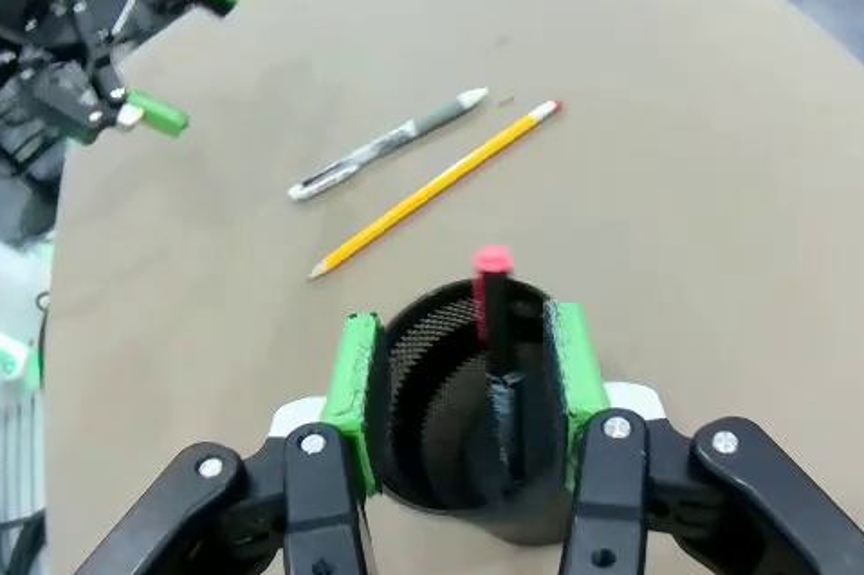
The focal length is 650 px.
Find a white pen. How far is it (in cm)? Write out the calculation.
Position in the image: (397, 137)
Edges: (290, 197), (486, 90)
Size in the image = √((486 - 290)² + (197 - 90)²) = 223 px
Physical size ≈ 14.4 cm
Distance = focal length · physical size / size in the image = 650 · 14.4 / 223 = 42.0 cm
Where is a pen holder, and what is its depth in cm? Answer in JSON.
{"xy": [430, 435], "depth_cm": 24.1}
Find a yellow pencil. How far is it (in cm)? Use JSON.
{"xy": [518, 128], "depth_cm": 38.2}
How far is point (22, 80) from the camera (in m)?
0.291
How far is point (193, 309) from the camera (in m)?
0.405
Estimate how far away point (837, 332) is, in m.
0.254
